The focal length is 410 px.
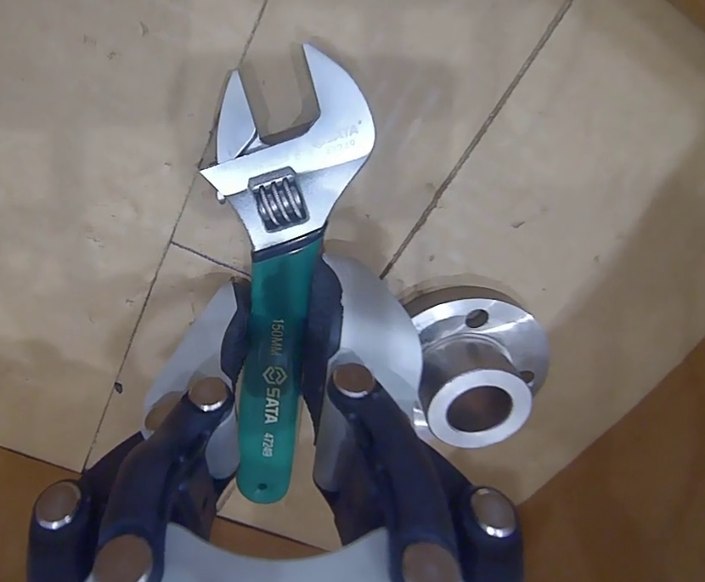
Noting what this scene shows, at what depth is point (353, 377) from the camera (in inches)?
3.49

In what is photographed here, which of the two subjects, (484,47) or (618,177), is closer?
(484,47)

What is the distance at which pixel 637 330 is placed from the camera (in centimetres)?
15.0

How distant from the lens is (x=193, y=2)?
8.8 centimetres

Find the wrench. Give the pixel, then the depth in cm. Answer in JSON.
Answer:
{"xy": [287, 155], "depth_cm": 10.3}

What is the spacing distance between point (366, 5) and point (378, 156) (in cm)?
3.5

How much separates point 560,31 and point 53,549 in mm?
151

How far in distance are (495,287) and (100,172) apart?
121 mm

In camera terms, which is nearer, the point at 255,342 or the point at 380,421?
the point at 380,421

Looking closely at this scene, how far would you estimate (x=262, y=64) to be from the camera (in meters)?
0.097

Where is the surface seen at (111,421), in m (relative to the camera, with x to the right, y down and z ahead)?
(-0.086, 0.047, 0.133)

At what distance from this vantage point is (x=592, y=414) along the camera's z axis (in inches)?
6.48

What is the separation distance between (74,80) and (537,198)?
12.7cm

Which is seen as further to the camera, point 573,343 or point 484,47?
point 573,343

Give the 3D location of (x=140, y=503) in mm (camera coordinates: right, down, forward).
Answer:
(-35, 35, 61)

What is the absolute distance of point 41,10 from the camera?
81 millimetres

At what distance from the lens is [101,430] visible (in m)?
0.134

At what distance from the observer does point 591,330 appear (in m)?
0.148
